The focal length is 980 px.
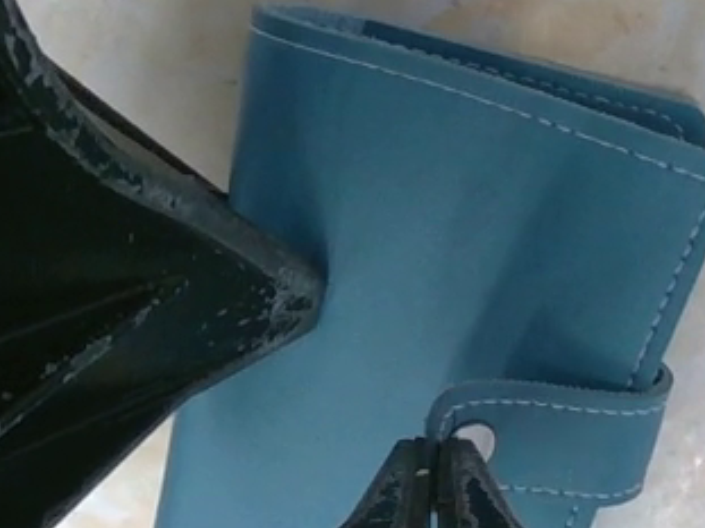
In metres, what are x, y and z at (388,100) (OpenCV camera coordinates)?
(0.006, -0.024, 0.148)

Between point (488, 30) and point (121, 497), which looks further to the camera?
point (121, 497)

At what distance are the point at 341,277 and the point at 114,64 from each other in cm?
5.6

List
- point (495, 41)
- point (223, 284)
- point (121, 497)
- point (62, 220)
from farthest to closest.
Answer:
point (121, 497) > point (495, 41) > point (223, 284) > point (62, 220)

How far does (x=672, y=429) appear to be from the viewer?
0.17 m

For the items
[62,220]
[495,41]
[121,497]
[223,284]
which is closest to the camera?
[62,220]

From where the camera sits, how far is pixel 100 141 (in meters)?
0.10

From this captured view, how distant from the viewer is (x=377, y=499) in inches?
4.46

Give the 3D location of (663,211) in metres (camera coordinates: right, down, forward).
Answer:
(0.046, -0.008, 0.142)

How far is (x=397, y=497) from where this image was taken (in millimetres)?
114

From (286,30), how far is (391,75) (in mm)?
17

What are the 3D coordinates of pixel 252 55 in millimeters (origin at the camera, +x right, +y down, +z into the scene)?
(-14, -31, 151)

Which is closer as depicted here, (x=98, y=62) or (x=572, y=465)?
(x=572, y=465)

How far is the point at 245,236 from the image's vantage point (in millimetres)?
136

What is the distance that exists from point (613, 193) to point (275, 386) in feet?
0.22

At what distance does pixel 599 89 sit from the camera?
0.15m

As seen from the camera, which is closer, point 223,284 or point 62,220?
point 62,220

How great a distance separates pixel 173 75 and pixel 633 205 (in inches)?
3.25

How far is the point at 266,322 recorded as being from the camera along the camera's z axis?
153 mm

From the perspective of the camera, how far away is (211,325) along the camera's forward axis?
0.471ft

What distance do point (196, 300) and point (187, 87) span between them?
2.06 inches

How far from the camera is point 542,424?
153mm

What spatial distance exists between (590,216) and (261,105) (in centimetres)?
5.2
